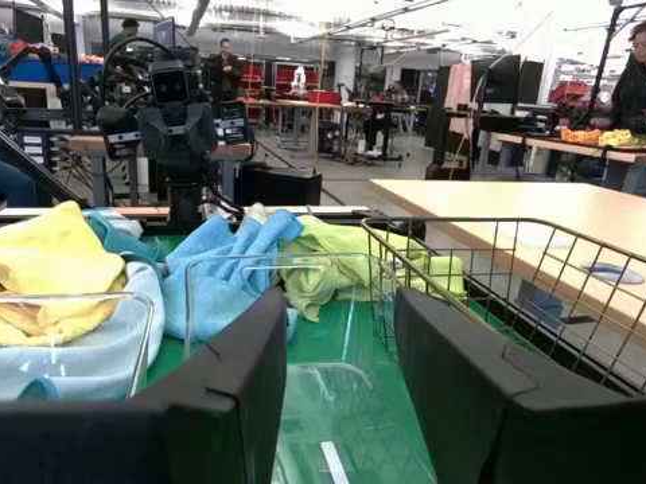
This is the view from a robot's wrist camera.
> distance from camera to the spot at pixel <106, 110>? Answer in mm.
Roughly 515 mm from the viewpoint.
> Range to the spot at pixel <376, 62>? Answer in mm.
I'd estimate 5393 mm.
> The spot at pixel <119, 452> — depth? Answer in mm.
Roughly 34 mm.
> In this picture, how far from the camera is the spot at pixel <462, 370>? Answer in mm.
About 72 mm from the camera.
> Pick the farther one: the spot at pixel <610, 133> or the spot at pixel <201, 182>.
The spot at pixel <610, 133>, it's more distant.
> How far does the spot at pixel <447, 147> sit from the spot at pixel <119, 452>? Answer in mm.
roughly 4847 mm
